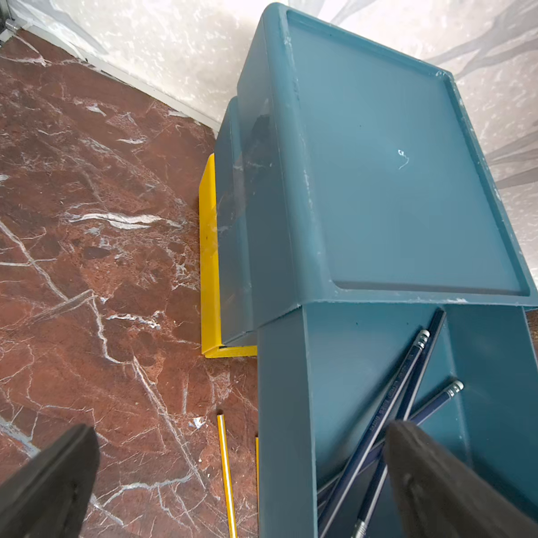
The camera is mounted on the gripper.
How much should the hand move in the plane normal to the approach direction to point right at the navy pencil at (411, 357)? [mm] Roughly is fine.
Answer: 134 right, 77 down
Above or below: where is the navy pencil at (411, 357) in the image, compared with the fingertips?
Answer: above
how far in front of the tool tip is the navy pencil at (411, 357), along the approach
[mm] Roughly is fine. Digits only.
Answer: 118
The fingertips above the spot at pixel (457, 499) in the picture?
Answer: yes
